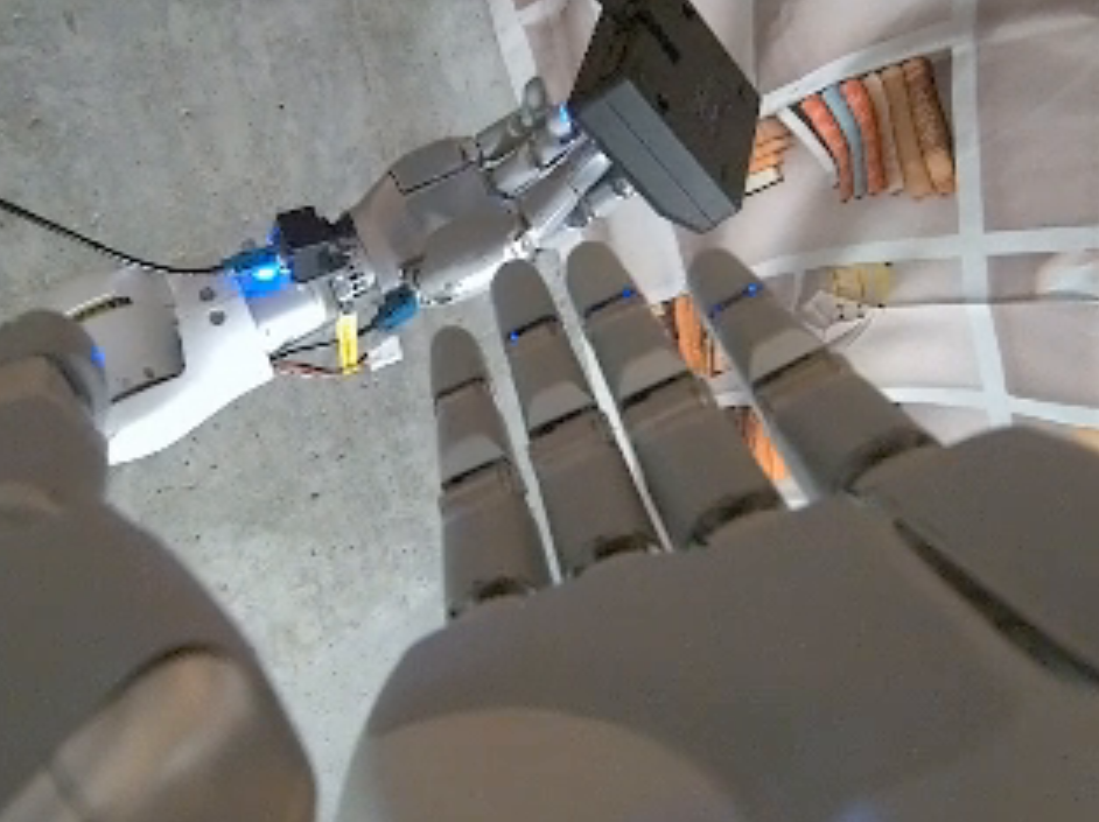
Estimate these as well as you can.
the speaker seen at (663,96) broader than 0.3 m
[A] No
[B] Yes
[A] No
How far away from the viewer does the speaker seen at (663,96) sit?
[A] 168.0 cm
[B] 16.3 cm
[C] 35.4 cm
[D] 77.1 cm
[C] 35.4 cm
